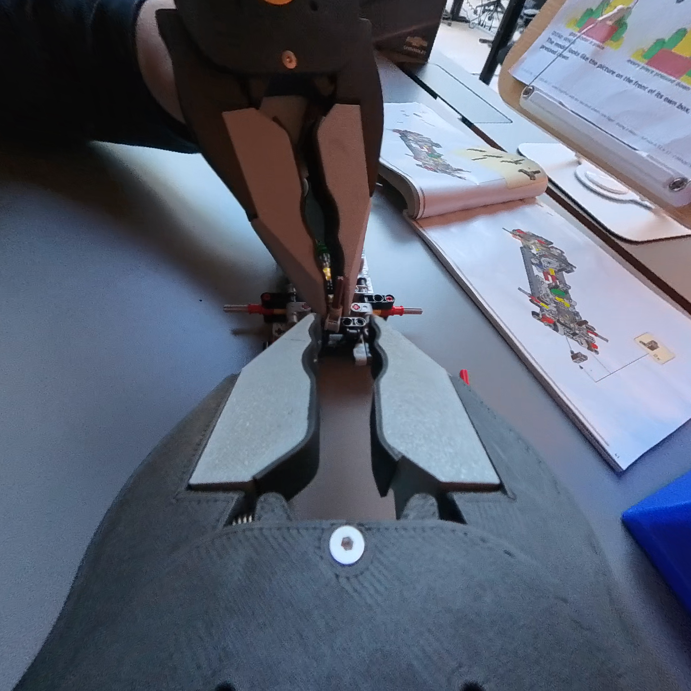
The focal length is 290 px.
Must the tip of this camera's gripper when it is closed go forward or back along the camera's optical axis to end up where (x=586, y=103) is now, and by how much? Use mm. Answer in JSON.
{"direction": "forward", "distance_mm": 159}

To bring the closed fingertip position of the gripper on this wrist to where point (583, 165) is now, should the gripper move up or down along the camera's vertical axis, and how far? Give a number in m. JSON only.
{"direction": "up", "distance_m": 0.250}

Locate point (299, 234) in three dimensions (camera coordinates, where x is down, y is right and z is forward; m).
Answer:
(-0.054, -0.022, 0.141)

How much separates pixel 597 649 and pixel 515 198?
396 millimetres

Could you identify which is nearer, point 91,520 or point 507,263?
point 91,520

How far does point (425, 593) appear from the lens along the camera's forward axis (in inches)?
1.74

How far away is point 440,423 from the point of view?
0.078 metres

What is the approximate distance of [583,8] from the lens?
0.316 metres

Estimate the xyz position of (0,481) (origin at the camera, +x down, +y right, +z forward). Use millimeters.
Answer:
(63, -160, 134)

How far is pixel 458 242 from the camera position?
0.282 meters

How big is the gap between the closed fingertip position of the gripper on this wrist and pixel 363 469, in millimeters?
84

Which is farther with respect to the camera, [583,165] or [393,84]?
[393,84]

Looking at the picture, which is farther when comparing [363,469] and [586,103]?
[586,103]

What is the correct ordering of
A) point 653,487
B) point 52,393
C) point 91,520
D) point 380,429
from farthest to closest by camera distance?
point 653,487
point 52,393
point 91,520
point 380,429

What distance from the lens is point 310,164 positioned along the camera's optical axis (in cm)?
14.4

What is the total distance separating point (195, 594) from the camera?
4.4 centimetres

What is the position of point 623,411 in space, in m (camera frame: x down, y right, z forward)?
(0.047, 0.197, 0.206)

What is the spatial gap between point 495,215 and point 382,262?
162 mm

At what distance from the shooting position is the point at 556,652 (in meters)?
0.039

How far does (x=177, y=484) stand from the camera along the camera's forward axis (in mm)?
63

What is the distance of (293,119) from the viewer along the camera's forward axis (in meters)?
0.145

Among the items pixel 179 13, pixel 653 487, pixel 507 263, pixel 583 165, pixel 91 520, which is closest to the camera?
pixel 179 13

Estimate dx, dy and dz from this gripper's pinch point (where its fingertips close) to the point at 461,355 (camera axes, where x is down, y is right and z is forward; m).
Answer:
(0.021, 0.086, 0.062)

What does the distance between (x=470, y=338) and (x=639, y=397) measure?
0.130 m

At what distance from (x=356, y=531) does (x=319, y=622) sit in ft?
0.044

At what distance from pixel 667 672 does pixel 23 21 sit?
19.65 inches

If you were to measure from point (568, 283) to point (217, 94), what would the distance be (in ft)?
1.018
